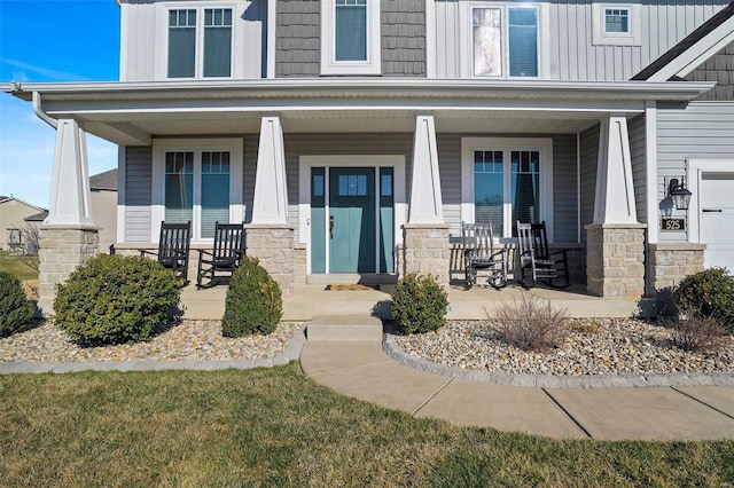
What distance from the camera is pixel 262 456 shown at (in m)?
2.11

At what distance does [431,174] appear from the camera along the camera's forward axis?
5457 millimetres

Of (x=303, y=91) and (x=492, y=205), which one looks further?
(x=492, y=205)

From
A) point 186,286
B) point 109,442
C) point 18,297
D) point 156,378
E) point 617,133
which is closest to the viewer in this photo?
point 109,442

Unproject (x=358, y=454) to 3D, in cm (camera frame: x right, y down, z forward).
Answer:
(-5, 113, 209)

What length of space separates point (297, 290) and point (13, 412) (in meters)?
3.75

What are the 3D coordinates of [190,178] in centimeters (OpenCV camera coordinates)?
(-328, -123, 727)

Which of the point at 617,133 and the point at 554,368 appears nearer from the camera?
the point at 554,368

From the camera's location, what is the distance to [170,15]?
23.4 ft

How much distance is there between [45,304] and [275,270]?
10.2 feet

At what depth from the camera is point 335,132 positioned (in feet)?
23.1

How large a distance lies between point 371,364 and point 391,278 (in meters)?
3.49

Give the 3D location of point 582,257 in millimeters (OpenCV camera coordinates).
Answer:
(3873, 238, 7023)

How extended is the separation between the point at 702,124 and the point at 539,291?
3.33 meters

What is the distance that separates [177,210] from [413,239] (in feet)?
15.1

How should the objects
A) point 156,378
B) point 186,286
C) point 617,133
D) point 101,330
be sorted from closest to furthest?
point 156,378 < point 101,330 < point 617,133 < point 186,286

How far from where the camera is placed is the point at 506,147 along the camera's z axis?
713cm

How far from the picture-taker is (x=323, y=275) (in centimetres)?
701

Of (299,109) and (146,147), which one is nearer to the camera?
(299,109)

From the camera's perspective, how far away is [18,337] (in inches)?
179

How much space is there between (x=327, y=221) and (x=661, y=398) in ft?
18.0

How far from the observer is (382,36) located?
21.6 feet

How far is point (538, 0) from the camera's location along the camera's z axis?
22.9 feet
